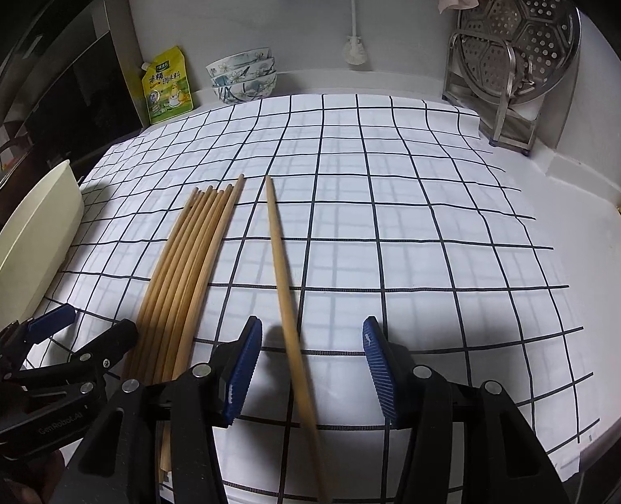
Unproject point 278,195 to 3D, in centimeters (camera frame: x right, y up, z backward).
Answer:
(-2.7, 4.7, -20.0)

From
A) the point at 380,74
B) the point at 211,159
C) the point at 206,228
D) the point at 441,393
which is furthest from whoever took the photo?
the point at 380,74

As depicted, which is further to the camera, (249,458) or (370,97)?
(370,97)

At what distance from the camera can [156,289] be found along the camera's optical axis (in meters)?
0.146

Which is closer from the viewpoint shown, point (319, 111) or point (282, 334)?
point (282, 334)

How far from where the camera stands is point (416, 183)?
0.198 m

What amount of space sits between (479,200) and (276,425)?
0.226m

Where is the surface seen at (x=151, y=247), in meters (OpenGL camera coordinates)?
(-0.134, 0.006, -0.179)

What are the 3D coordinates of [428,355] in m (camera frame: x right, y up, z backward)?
(0.062, -0.053, -0.110)

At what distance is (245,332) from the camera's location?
0.100 metres

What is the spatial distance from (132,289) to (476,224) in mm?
272

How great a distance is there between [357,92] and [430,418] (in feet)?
1.645

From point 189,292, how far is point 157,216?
11.1 cm

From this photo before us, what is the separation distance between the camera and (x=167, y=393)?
0.063m

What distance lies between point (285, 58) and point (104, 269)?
471 mm

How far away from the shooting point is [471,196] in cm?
18.3

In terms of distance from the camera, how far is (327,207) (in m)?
0.186

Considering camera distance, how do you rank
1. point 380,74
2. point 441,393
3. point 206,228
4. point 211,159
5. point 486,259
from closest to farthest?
point 441,393
point 486,259
point 206,228
point 211,159
point 380,74

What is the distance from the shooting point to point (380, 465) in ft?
0.255

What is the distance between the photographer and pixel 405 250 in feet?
0.507

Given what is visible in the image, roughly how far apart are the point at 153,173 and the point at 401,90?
0.462m

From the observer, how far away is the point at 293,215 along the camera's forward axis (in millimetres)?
184

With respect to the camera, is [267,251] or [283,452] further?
[267,251]
